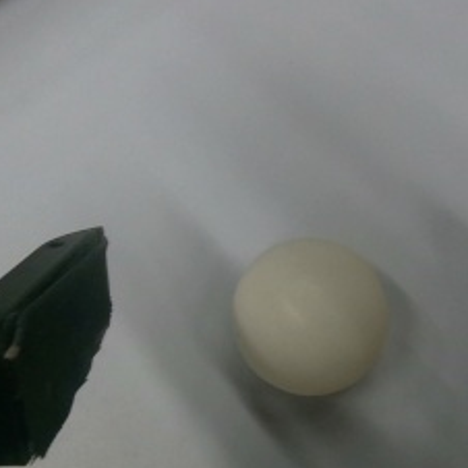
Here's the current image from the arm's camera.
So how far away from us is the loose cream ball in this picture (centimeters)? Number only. 10.0
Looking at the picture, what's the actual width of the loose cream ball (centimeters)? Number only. 3.7
